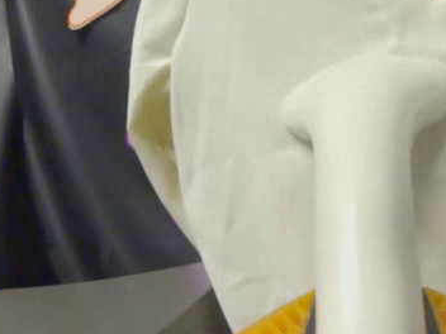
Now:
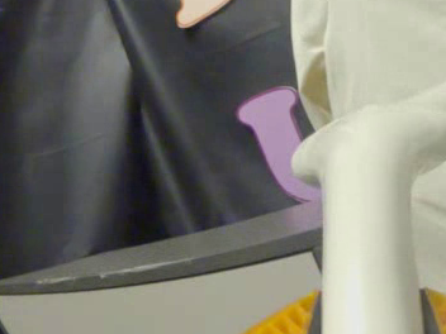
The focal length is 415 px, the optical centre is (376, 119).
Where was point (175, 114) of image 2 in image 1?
[63, 130]
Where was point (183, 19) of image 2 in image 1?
[74, 19]
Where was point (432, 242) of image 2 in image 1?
out of view
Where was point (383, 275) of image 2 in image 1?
moved
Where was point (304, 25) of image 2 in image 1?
[151, 27]
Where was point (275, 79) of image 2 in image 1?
hidden
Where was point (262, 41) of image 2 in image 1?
hidden
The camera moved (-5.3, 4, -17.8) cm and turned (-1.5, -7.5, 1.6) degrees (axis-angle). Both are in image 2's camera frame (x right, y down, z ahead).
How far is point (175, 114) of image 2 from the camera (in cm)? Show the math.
Same point in image 1: (63, 130)
Lens distortion: too large to triangulate
Depth ~ 87.4 cm
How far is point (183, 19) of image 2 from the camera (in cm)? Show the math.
Same point in image 1: (74, 19)
Lens distortion: too large to triangulate
Depth ~ 88.9 cm
